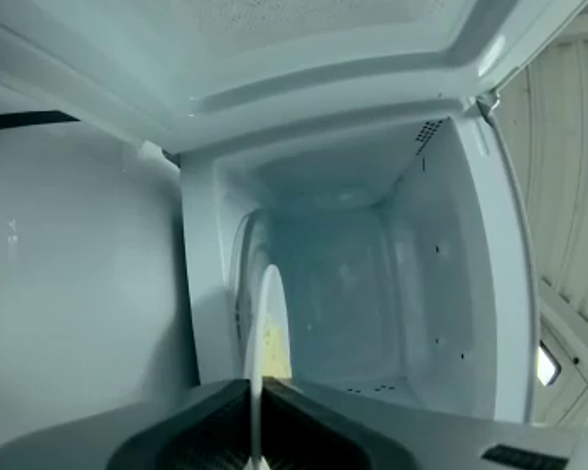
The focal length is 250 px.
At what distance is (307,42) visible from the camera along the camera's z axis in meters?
0.107

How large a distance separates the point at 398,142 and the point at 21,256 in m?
0.250

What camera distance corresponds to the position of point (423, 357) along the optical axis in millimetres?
308

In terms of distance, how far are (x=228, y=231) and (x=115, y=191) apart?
0.276ft

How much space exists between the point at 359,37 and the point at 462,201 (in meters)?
0.132

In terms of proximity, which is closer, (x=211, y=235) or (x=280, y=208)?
(x=211, y=235)

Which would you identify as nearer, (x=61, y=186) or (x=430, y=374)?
(x=61, y=186)

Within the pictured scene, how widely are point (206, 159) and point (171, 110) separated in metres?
0.063

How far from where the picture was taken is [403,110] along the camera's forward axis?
16.4 centimetres

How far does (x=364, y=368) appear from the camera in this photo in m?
0.377

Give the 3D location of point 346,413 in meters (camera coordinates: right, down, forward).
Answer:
(0.018, 0.056, 0.070)

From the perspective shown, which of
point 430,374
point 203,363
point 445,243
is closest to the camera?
point 203,363

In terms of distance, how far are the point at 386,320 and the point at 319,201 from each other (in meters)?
0.213

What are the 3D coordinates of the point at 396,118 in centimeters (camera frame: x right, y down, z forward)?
(7.1, -7.9, 16.6)

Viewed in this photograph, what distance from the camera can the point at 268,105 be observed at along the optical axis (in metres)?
0.140

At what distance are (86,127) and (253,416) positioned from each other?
0.177m

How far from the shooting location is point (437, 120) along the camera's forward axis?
0.168 meters

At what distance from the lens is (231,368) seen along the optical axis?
156 millimetres

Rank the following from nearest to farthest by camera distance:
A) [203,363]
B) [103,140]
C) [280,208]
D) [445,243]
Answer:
[103,140] < [203,363] < [445,243] < [280,208]

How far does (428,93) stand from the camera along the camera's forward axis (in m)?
0.149

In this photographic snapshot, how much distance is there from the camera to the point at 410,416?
0.210 ft

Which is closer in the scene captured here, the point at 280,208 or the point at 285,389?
the point at 285,389

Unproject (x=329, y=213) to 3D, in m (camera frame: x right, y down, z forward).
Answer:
(0.057, -0.035, 0.411)
